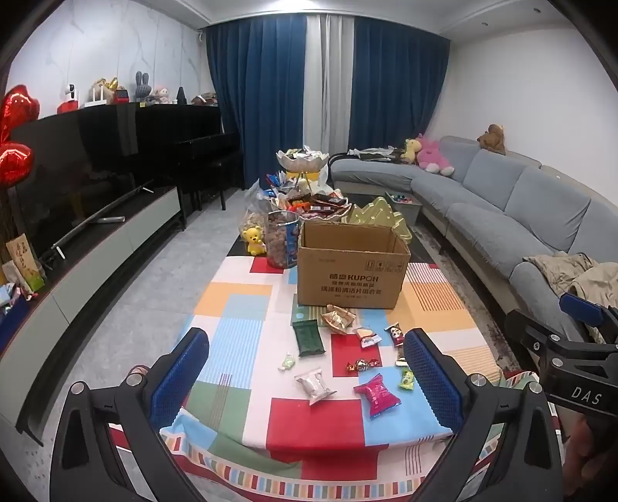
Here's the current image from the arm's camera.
Relative to the camera, pixel [205, 132] sits at a depth of 2.32 m.
distance from pixel [280, 70] to pixel [178, 269] is roughly 2.37 m
The distance between the lens and pixel [150, 232] is 1.35 m.
